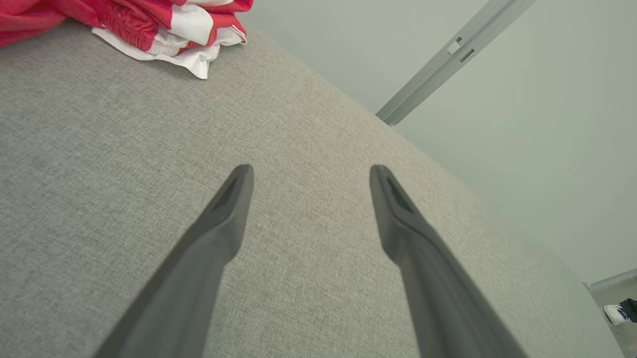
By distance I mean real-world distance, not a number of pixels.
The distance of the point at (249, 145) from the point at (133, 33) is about 4.7 inches.
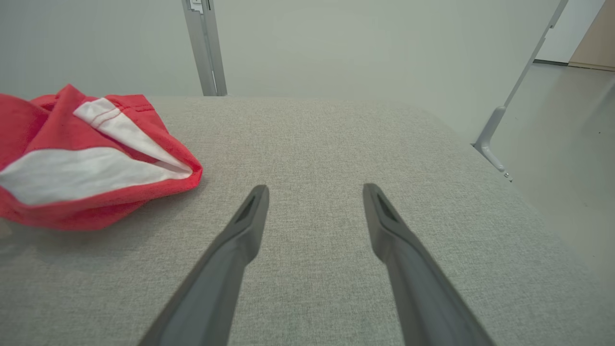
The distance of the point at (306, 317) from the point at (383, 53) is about 28.1 inches.
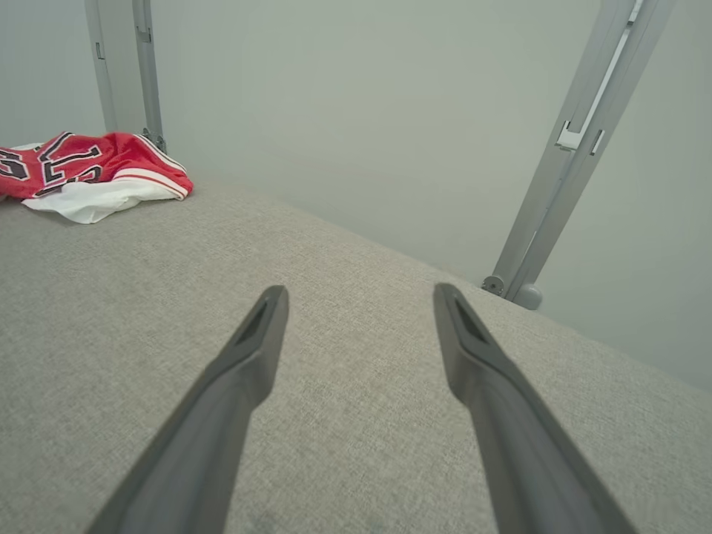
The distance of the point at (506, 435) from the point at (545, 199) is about 21.2 inches.
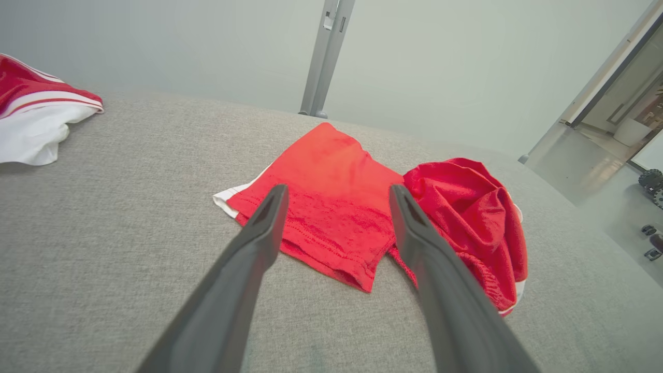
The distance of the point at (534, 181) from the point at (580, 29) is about 23.8 inches.
